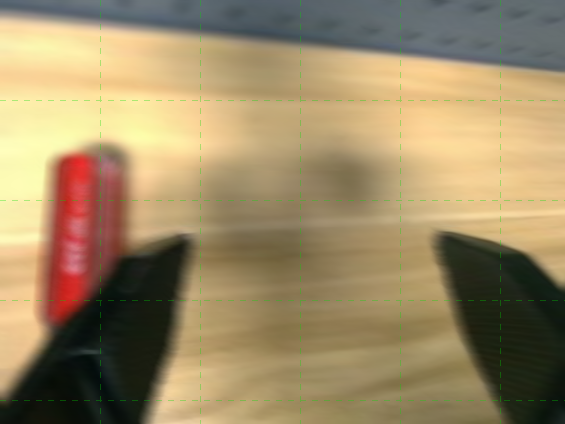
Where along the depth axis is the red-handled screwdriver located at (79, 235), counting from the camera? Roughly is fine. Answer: 13 centimetres
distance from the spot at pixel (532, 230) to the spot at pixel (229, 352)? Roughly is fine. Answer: 19 centimetres
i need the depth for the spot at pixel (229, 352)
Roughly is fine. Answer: 15 centimetres
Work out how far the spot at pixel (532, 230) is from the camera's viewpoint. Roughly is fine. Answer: 20 centimetres
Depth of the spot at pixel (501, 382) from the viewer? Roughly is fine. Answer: 7 centimetres
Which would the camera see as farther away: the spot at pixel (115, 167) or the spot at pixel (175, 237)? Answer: the spot at pixel (115, 167)
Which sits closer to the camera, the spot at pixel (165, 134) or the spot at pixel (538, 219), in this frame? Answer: the spot at pixel (165, 134)
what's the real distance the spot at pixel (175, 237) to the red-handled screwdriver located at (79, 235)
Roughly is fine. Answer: 6 centimetres
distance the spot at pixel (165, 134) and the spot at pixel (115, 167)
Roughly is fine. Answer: 3 centimetres
